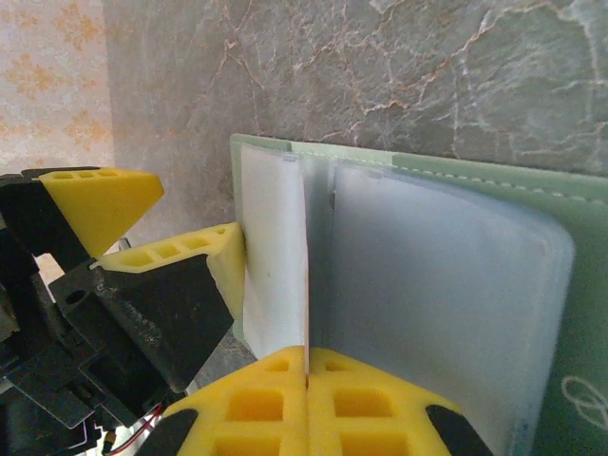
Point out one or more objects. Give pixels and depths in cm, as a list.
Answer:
- thin pale credit card [276,267]: 14.4 cm

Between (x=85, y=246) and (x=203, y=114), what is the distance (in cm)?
10.3

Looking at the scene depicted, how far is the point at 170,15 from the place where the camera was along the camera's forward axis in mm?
245

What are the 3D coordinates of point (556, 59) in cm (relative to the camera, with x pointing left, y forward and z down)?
(-4.3, 6.4, -2.9)

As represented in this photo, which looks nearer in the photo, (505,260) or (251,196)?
(505,260)

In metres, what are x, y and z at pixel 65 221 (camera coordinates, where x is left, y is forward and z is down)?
(0.135, 0.204, -0.002)

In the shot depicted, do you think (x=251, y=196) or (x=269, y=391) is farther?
(x=251, y=196)

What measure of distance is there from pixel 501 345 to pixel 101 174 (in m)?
0.223

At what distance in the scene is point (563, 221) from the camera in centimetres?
6.5

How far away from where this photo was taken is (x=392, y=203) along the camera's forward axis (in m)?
0.094

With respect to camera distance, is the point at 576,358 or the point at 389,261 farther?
the point at 389,261

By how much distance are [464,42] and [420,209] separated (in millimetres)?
37

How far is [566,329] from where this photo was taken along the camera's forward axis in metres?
0.067

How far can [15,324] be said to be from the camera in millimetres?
124

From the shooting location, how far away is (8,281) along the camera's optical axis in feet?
0.499

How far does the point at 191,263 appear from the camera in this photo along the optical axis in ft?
0.437

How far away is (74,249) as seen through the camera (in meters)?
0.211
